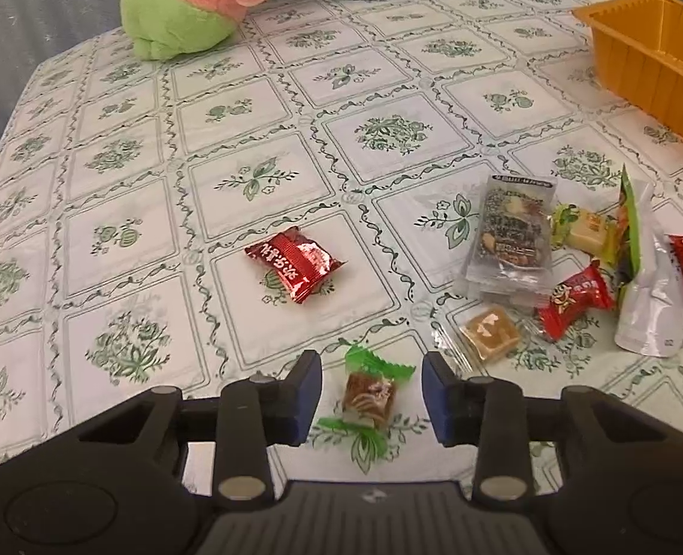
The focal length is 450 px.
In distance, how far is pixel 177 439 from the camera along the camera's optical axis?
0.275 ft

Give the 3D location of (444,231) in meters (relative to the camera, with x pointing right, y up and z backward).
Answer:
(0.057, 0.026, -0.245)

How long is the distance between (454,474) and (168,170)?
10.47 inches

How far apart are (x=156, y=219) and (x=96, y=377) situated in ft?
0.364

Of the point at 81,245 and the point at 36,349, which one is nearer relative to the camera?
the point at 36,349

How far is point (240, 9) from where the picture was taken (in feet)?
1.205

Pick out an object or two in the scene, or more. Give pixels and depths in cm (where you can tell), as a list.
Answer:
- clear bar packet (514, 238)
- tan cube sweet (490, 332): 19.3 cm
- green-wrapped candy (368, 395): 18.2 cm
- tablecloth (278, 112): 32.2 cm

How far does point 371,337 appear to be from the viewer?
0.698 feet

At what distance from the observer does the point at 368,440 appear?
0.184 meters

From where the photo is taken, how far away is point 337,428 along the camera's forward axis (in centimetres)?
18.8

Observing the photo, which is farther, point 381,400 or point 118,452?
point 381,400

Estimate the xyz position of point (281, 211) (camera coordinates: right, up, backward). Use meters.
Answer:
(-0.036, 0.039, -0.266)

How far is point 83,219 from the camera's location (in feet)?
0.923

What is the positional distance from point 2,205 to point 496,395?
0.403 m

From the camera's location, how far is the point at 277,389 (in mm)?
102

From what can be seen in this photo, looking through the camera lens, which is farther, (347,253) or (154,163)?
(154,163)

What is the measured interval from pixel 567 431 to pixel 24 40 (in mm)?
1001

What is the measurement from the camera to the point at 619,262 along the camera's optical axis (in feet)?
0.650
